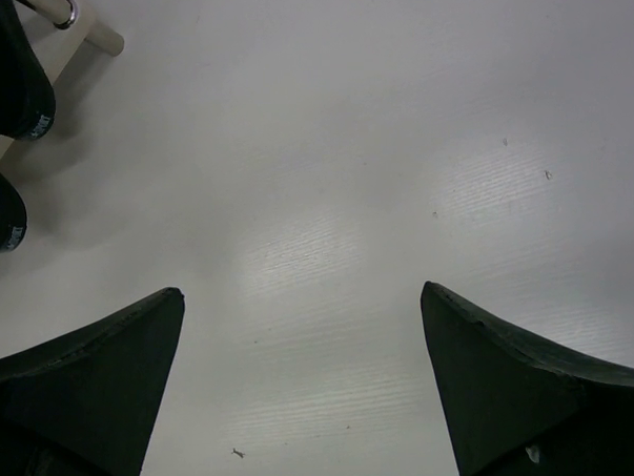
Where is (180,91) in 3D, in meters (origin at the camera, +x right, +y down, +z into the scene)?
(-0.142, -0.151, 0.429)

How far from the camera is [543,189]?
12.98 inches

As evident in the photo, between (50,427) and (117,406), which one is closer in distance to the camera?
(50,427)

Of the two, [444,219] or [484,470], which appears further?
[444,219]

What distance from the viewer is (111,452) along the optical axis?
96 millimetres

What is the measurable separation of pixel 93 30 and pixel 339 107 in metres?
0.264

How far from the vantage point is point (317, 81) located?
0.387 m

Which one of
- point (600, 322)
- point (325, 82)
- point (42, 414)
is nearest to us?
point (42, 414)

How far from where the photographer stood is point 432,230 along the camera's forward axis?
0.353 metres

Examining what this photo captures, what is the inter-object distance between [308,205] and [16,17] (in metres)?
0.308

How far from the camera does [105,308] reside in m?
0.444

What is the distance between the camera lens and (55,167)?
47.2cm

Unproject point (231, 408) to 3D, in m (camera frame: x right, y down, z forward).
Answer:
(-0.082, 0.165, 0.399)

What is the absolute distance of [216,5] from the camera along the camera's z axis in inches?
16.54

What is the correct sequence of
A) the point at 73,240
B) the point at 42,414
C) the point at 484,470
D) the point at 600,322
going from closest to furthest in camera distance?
the point at 42,414 → the point at 484,470 → the point at 600,322 → the point at 73,240

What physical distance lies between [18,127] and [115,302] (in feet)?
0.625

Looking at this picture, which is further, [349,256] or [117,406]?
[349,256]

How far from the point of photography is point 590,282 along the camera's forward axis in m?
0.318

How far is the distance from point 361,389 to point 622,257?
0.762 feet

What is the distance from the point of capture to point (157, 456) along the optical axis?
420mm

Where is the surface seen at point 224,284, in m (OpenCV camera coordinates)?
(-0.091, 0.045, 0.406)

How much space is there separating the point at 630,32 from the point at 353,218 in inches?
10.06

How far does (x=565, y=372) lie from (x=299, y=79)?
37.1 centimetres
